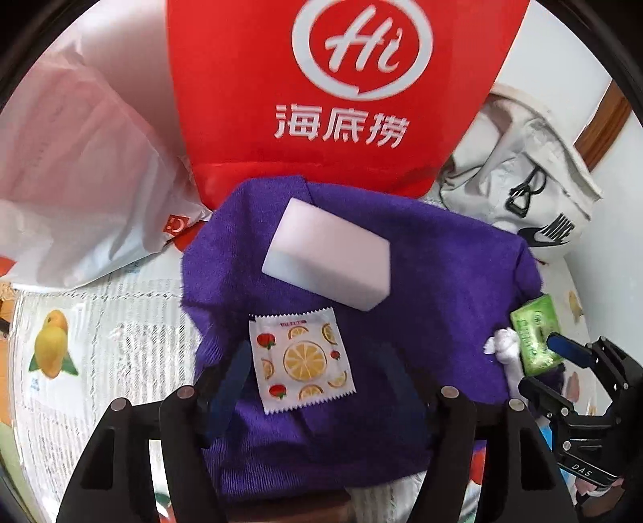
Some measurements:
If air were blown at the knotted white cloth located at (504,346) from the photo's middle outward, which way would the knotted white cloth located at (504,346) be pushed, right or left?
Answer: Right.
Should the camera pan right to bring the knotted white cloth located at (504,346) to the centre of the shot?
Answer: Yes.
